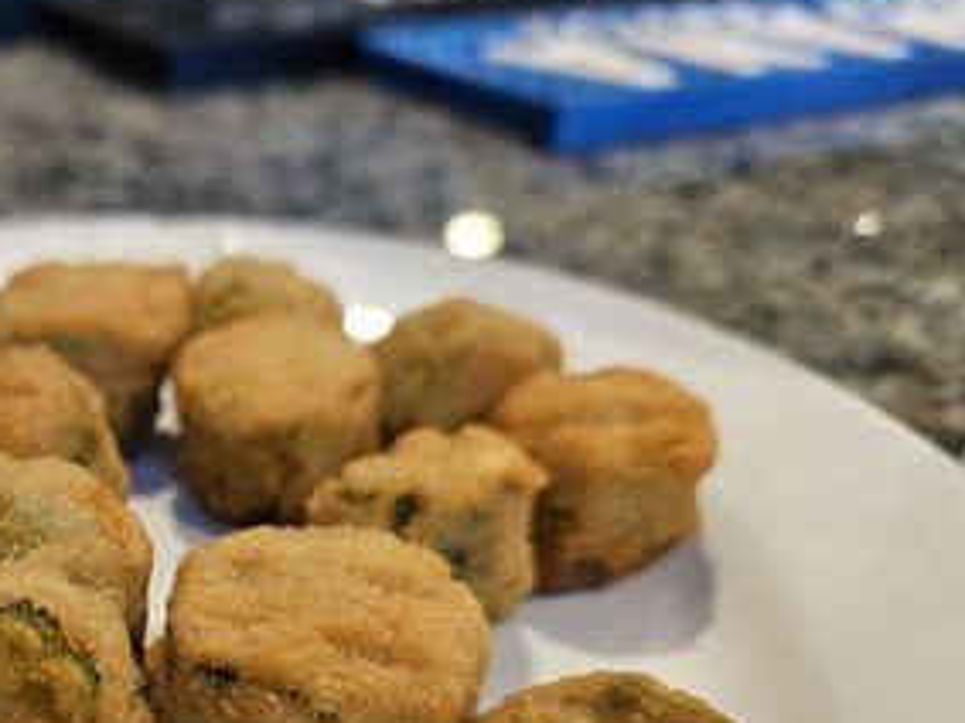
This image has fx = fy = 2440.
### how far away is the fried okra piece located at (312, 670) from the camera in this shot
The camera is 20.0 cm from the fried okra piece located at (312, 670).

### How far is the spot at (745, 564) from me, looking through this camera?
23.1 cm or so.

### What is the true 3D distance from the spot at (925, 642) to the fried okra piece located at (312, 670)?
That's roughly 5.4 cm.

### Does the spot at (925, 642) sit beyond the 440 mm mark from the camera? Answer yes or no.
no

